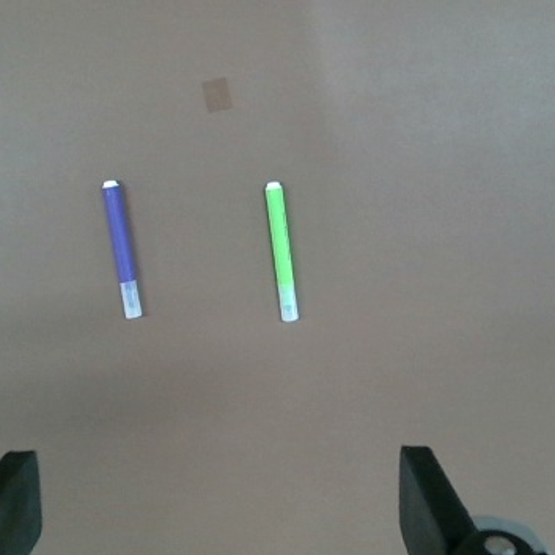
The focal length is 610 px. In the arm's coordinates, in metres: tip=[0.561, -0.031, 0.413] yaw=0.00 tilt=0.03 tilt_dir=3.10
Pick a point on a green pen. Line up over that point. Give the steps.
Green pen: at (283, 250)
Going straight down, the gripper lands at: (265, 256)
Error right in the picture: about 0.018 m
Error up in the picture: about 0.006 m
Picture right, in the arm's axes = (cos(yaw), sin(yaw)) = (cos(0.00), sin(0.00)) = (1.000, 0.000)
Picture up, in the arm's axes = (-sin(yaw), cos(yaw)) = (0.000, 1.000)
Move = error right * picture right + error up * picture up = 0.018 * (1.000, 0.000) + 0.006 * (0.000, 1.000) = (0.018, 0.006) m
New position = tip + move = (0.561, -0.031) + (0.018, 0.006) = (0.579, -0.025) m
Length of the move = sqrt(0.018^2 + 0.006^2) = 0.019 m
Lined up before moving (within 0.02 m)? 0.019 < 0.02, so yes
